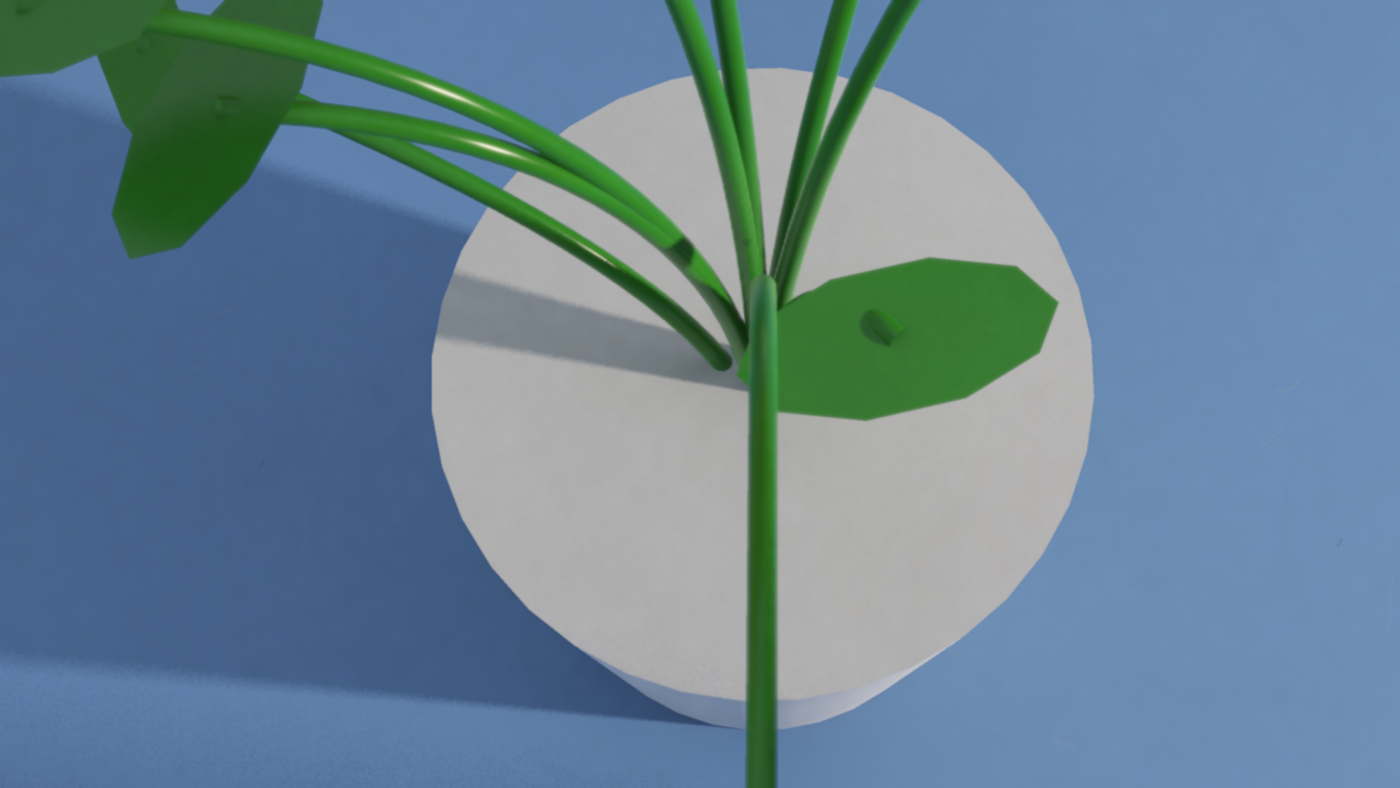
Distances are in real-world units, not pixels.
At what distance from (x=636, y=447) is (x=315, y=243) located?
15.3 cm

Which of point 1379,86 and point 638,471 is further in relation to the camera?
point 1379,86

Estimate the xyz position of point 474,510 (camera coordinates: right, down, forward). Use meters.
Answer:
(-0.041, 0.021, 0.724)

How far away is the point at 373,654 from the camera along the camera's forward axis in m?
0.83

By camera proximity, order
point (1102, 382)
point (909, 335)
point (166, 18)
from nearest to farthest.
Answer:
point (166, 18) < point (909, 335) < point (1102, 382)

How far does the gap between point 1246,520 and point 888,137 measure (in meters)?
0.14

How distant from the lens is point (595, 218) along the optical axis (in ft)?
2.43

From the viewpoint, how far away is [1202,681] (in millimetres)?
825

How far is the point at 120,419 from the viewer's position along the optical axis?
845 mm

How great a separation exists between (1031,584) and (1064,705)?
27 millimetres

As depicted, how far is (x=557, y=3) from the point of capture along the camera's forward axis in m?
0.87

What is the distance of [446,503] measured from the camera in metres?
0.84

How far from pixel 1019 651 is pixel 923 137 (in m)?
0.13

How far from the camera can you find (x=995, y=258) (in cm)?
73.7

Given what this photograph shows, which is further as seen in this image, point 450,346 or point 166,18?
point 450,346

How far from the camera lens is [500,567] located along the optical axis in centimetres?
72.1

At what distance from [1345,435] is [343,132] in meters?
0.26

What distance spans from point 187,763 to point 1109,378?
0.691ft

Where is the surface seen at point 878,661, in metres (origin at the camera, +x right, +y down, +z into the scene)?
(0.032, 0.048, 0.715)

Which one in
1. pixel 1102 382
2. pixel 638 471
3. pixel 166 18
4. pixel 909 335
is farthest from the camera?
pixel 1102 382

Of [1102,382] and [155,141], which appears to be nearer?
[155,141]

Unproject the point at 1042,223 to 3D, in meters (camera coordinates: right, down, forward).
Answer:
(0.064, -0.032, 0.739)

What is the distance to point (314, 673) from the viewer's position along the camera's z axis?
828 mm
